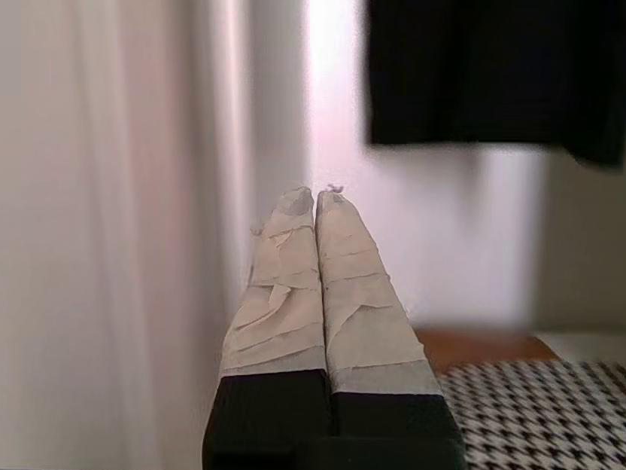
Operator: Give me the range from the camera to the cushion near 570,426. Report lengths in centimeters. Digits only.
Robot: 58.4
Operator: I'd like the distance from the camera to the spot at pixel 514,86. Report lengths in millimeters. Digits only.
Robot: 656
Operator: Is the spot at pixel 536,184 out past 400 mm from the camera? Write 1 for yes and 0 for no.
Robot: 1
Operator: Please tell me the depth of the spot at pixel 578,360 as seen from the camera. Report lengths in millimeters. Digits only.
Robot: 712
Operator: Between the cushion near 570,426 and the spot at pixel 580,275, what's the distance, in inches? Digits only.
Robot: 13.2
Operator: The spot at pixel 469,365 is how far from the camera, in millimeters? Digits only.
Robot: 735
